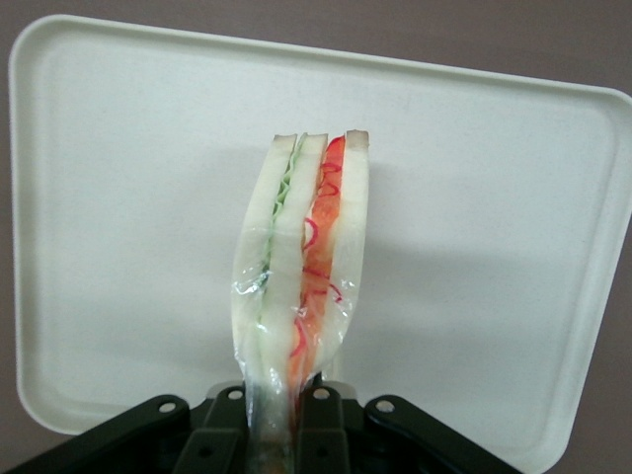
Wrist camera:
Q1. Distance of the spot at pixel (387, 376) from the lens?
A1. 10.5 in

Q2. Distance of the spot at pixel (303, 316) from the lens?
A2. 4.9 in

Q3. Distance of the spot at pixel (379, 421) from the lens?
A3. 4.1 in

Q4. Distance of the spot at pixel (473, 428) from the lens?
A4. 10.8 in

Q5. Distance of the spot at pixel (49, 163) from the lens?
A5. 9.4 in

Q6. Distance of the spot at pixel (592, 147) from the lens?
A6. 9.4 in

